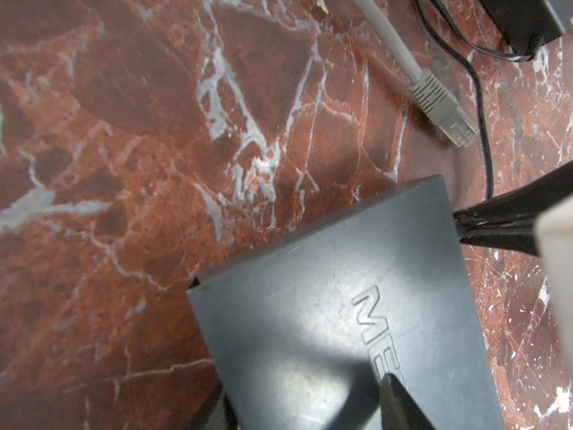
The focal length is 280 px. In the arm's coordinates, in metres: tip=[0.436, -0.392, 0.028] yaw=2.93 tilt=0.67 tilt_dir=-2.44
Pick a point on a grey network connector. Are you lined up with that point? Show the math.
Grey network connector: at (443, 109)
Spot straight below the gripper: (308, 392)
Error right in the image ~ 0.075 m
Error up in the image ~ 0.108 m
Image right, in the arm's axes = (cos(yaw), sin(yaw)) = (cos(2.93), sin(2.93)) = (-0.978, 0.210)
Image up, in the arm's axes = (-sin(yaw), cos(yaw)) = (-0.210, -0.978)
Move = error right * image right + error up * image up = 0.075 * (-0.978, 0.210) + 0.108 * (-0.210, -0.978) = (-0.096, -0.090) m
Goal = tip + move = (0.436, -0.392) + (-0.096, -0.090) = (0.340, -0.482) m
Length of the move = sqrt((-0.096)**2 + (-0.090)**2) = 0.132 m
Lined up (within 0.02 m)? 0.132 >= 0.02, so no
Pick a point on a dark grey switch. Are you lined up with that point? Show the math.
Dark grey switch: at (345, 327)
Spot straight below the gripper: (308, 392)
Error right in the image ~ 0.009 m
Error up in the image ~ 0.022 m
Image right, in the arm's axes = (cos(yaw), sin(yaw)) = (cos(2.93), sin(2.93)) = (-0.978, 0.210)
Image up, in the arm's axes = (-sin(yaw), cos(yaw)) = (-0.210, -0.978)
Move = error right * image right + error up * image up = 0.009 * (-0.978, 0.210) + 0.022 * (-0.210, -0.978) = (-0.013, -0.020) m
Goal = tip + move = (0.436, -0.392) + (-0.013, -0.020) = (0.423, -0.412) m
Length of the move = sqrt((-0.013)**2 + (-0.020)**2) = 0.024 m
Lined up (within 0.02 m)? 0.024 >= 0.02, so no
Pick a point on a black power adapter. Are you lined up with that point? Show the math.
Black power adapter: at (525, 12)
Spot straight below the gripper: (308, 392)
Error right in the image ~ 0.134 m
Error up in the image ~ 0.169 m
Image right, in the arm's axes = (cos(yaw), sin(yaw)) = (cos(2.93), sin(2.93)) = (-0.978, 0.210)
Image up, in the arm's axes = (-sin(yaw), cos(yaw)) = (-0.210, -0.978)
Move = error right * image right + error up * image up = 0.134 * (-0.978, 0.210) + 0.169 * (-0.210, -0.978) = (-0.167, -0.137) m
Goal = tip + move = (0.436, -0.392) + (-0.167, -0.137) = (0.269, -0.529) m
Length of the move = sqrt((-0.167)**2 + (-0.137)**2) = 0.216 m
Lined up (within 0.02 m)? 0.216 >= 0.02, so no
